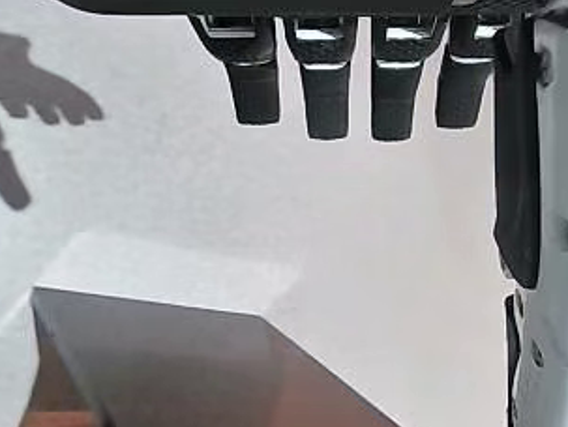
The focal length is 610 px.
Prompt: need distance the spot at (486, 143) to the spot at (104, 25)
Report lengths in mm. Number only.
Response: 642

Prompt: The spot at (207, 128) — depth? Report lengths in mm. Number only.
Response: 717

Prompt: how far is it the spot at (113, 300) to the spot at (207, 128)
Report lengths in mm. Number only.
Response: 215

Prompt: What depth does the camera see the spot at (104, 25) at? Report lengths in mm. Number only.
Response: 644

Prompt: What's the as-the-crow-flies distance from the spot at (214, 420) to the spot at (330, 190)? Report lengths in mm. Number only.
Response: 431

Prompt: hey which is further back, the spot at (486, 143) or the spot at (330, 190)
Response: spot at (486, 143)

Prompt: Find which of the spot at (214, 420) and the spot at (113, 300) lies farther from the camera.
Response: spot at (113, 300)

Prompt: What's the camera's distance to the spot at (218, 186)? Report lengths in mm. Number only.
Response: 732

